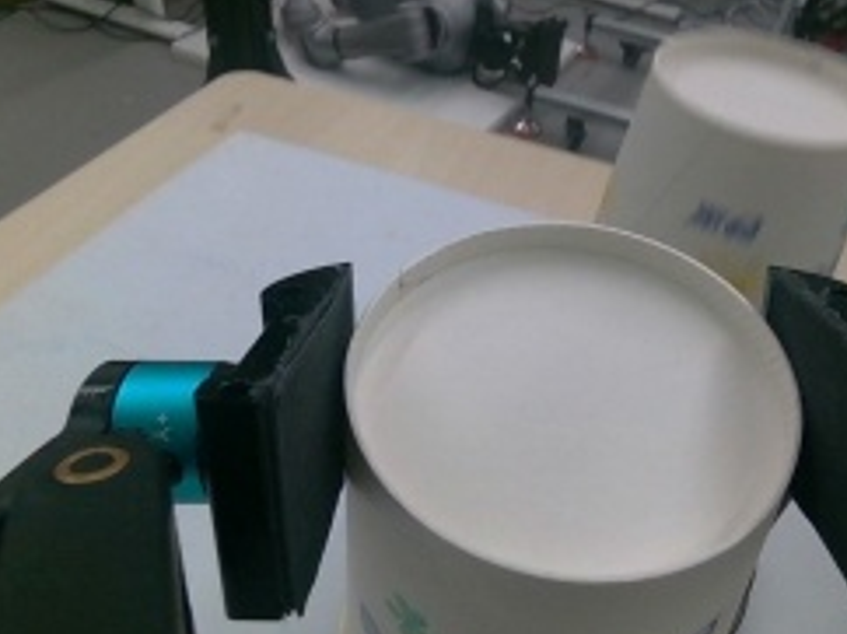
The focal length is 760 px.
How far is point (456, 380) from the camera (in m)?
0.09
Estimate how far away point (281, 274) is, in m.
0.40
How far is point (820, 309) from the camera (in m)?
0.09
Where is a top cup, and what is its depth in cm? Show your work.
Pixel: (572, 404)
Edges: (348, 479), (789, 479)
Span in pixels = 789 - 348 = 441 px
True span: about 4.7 cm
Distance = focal length * true span / span in pixels = 760 * 4.7 / 441 = 8.1 cm
